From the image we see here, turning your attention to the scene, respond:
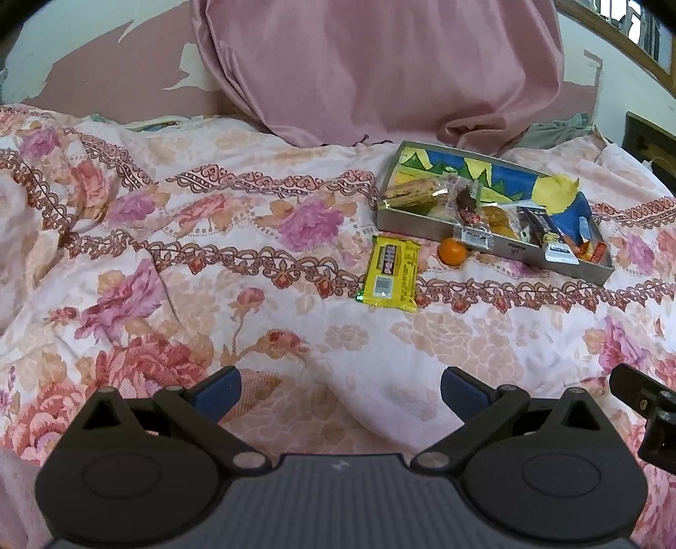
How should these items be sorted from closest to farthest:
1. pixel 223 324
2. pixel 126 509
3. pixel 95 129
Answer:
pixel 126 509, pixel 223 324, pixel 95 129

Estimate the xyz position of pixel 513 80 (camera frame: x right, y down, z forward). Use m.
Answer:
(0.394, -0.485, 0.513)

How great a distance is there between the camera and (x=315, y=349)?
233mm

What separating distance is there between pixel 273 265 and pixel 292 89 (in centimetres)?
52.2

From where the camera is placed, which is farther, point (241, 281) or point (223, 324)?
point (241, 281)

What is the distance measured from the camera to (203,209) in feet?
1.241

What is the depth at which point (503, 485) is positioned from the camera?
0.046 m

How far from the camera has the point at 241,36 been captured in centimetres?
48.8

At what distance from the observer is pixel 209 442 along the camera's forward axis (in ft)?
0.210

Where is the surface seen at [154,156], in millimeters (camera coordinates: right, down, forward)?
(-349, -254, 467)

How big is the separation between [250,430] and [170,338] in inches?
4.44

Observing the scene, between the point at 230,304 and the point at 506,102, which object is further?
the point at 506,102

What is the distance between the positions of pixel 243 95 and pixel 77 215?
40.3 cm

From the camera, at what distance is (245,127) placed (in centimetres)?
57.9

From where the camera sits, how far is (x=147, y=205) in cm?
39.2

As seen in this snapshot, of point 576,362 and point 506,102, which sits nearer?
point 576,362

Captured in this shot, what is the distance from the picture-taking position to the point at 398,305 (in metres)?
0.293

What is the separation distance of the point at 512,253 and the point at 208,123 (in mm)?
681

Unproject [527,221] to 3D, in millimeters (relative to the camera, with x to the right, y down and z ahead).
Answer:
(265, -102, 383)

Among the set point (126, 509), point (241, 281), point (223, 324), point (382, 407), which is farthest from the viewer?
point (241, 281)

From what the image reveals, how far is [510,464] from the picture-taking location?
0.052 meters

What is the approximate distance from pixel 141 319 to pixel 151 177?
0.332 metres
